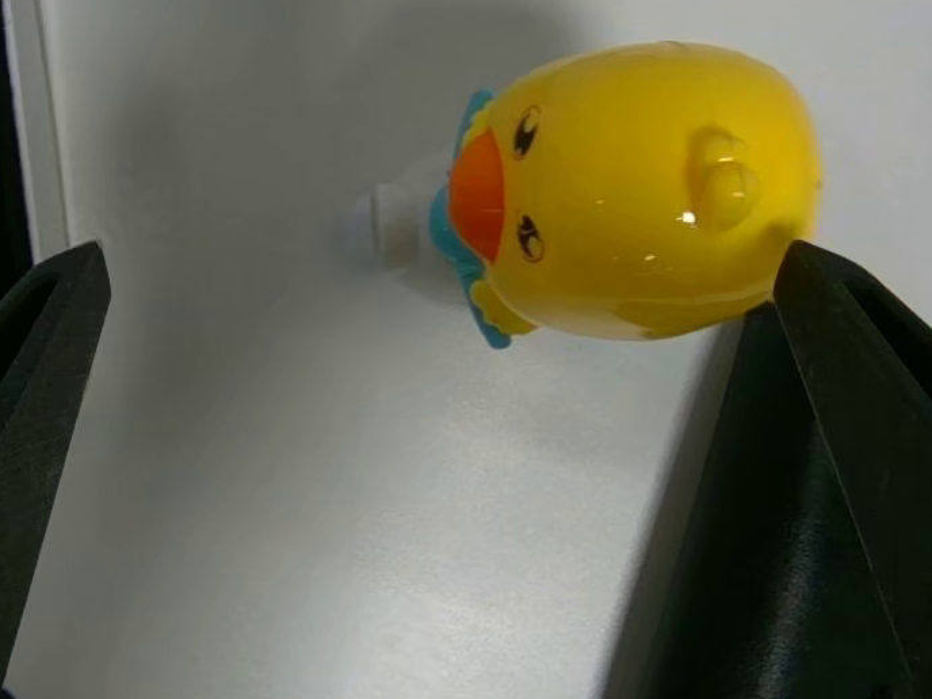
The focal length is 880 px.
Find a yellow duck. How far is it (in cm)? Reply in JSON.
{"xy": [623, 209], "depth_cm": 13.0}
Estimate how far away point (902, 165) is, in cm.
24.7
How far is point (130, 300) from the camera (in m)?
0.241
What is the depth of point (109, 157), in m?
0.241
